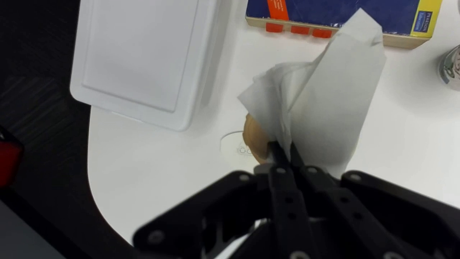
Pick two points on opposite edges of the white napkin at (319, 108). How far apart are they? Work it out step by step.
Physical size ≈ 8.4 cm
Endpoints: (278, 142), (385, 56)
Size in pixels = √((385 - 278)² + (142 - 56)²) = 137 px
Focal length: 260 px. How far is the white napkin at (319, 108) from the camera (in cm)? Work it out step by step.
Depth = focal length × physical size / size in pixels = 260 × 8.4 / 137 = 15.9 cm
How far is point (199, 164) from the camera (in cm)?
48.7
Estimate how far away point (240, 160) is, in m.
0.461
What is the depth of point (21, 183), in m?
1.726
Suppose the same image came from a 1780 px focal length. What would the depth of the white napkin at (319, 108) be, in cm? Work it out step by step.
Depth = focal length × physical size / size in pixels = 1780 × 8.4 / 137 = 109.1 cm
